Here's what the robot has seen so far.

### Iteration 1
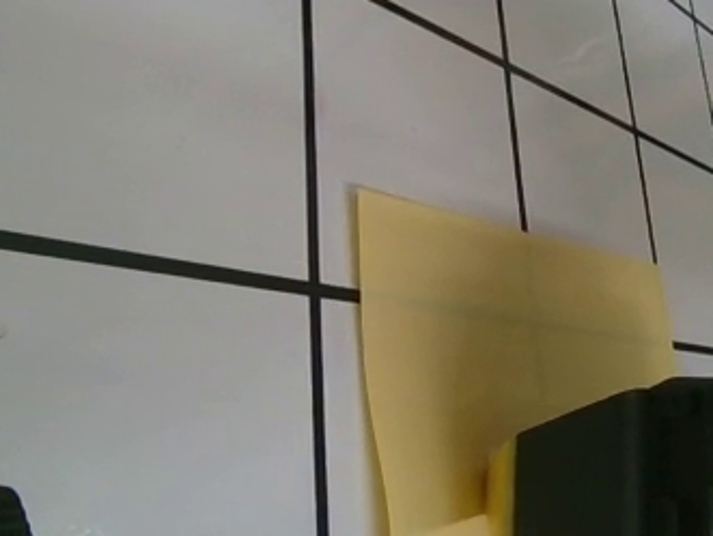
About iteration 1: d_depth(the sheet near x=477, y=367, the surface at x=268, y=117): 4 cm
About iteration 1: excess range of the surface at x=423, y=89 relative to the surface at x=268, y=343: 7 cm

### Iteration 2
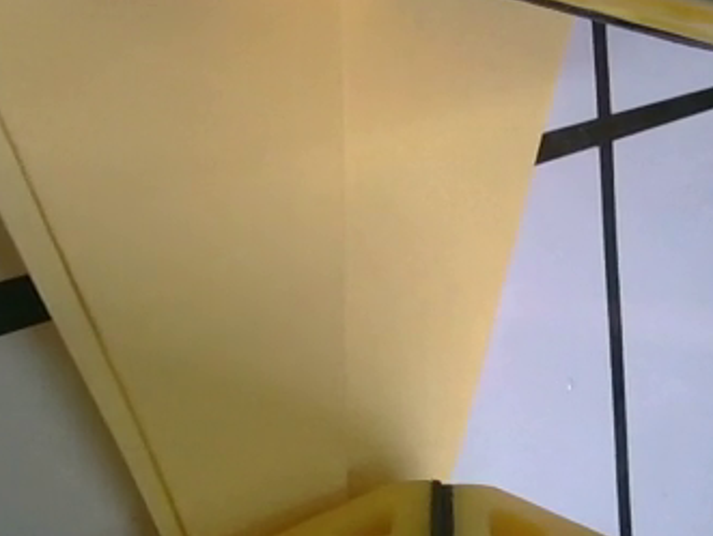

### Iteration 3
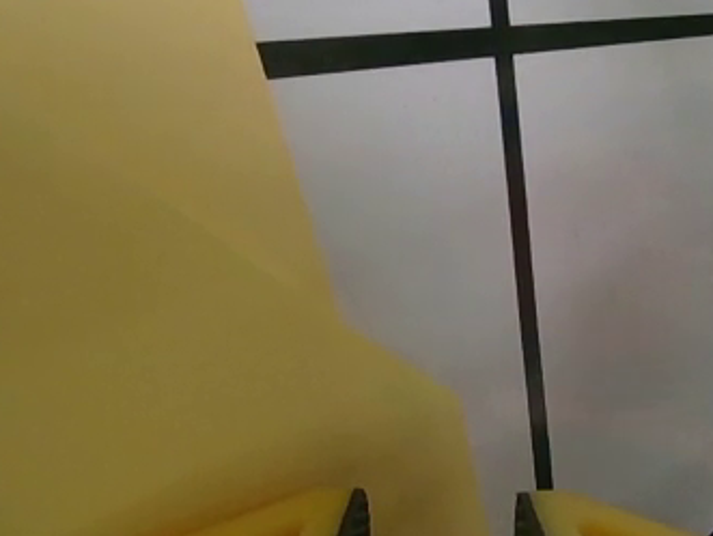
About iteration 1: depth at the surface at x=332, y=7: 26 cm
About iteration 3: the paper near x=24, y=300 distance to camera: 7 cm
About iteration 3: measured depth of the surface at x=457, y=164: 11 cm
